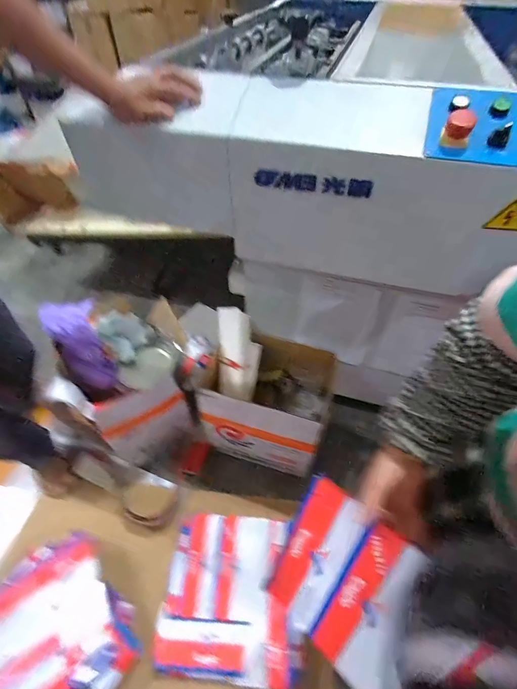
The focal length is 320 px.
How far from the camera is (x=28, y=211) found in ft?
4.852

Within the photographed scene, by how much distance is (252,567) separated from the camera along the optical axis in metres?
0.903

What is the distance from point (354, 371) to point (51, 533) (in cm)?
113.6

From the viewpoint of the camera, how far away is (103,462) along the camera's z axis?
1.092 meters

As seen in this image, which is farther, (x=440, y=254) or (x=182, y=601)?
(x=182, y=601)

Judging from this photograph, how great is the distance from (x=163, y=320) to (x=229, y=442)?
45.2 cm

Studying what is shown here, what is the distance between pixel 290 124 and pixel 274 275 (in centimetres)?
33.0

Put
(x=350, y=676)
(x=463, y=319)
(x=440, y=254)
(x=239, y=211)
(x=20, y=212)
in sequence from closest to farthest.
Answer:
(x=463, y=319) < (x=350, y=676) < (x=440, y=254) < (x=239, y=211) < (x=20, y=212)

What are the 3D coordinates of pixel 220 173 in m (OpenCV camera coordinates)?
(-0.071, -0.316, 0.593)

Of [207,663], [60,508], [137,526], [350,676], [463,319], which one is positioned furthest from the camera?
[60,508]

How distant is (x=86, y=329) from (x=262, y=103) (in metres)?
0.771

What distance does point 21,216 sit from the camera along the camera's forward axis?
4.891ft

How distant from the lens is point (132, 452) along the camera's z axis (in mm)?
1104

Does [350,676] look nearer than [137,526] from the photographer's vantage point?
Yes

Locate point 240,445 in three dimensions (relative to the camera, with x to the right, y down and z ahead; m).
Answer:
(-0.061, 0.334, 1.057)

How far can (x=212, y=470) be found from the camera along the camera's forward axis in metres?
1.171

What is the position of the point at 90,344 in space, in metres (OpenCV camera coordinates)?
(-0.497, 0.001, 0.952)

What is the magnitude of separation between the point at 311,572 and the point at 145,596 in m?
0.703

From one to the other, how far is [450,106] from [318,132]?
0.271 m

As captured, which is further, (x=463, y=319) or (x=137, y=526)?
(x=137, y=526)

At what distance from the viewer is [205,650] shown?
2.619 ft

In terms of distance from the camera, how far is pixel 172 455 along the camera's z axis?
114.8cm

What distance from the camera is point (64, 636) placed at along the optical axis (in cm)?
77.5
